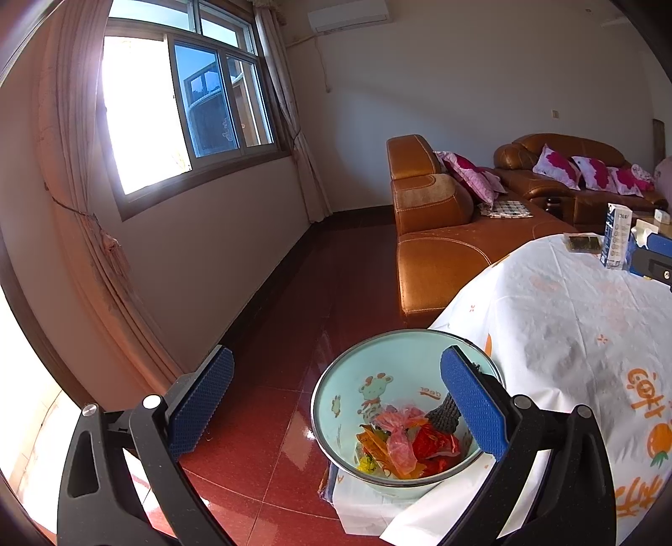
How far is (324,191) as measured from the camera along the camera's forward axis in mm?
2589

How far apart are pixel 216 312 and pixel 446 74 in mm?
2893

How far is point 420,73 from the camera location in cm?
191.5

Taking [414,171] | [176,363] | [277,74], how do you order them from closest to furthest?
[176,363] → [414,171] → [277,74]

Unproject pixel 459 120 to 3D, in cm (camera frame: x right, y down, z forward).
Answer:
(125.8, -159.1, 207.9)

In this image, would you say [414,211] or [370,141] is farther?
[370,141]

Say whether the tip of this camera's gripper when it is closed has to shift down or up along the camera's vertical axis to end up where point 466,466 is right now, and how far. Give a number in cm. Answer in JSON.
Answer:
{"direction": "down", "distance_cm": 13.9}

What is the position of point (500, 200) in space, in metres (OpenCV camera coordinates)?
(1.098, -0.509, 1.432)

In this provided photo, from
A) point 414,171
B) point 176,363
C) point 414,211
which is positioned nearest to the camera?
point 176,363

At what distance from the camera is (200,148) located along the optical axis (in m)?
1.264

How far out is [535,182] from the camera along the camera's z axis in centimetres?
146.7

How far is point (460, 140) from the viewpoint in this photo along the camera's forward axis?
218.5 cm

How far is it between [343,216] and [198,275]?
1.889 meters

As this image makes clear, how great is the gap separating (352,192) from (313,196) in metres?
0.456

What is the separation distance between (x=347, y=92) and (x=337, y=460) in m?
2.829

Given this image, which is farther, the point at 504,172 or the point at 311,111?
the point at 311,111

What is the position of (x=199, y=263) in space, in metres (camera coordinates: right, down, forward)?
(-0.678, -0.060, 1.156)

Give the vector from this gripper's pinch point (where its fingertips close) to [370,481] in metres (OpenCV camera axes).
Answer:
(0.031, 0.152, 0.050)

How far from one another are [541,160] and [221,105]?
2.684 metres

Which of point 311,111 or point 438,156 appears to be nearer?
point 438,156

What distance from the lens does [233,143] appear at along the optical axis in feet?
5.168

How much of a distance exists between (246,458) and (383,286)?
4.109ft

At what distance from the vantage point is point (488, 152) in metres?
2.165

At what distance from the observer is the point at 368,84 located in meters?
2.081

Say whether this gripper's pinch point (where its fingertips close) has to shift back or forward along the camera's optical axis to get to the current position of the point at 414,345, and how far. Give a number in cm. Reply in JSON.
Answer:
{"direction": "forward", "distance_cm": 21.8}

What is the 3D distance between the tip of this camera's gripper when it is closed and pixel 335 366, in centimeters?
21.1

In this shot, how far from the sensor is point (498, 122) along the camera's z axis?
196.9 centimetres
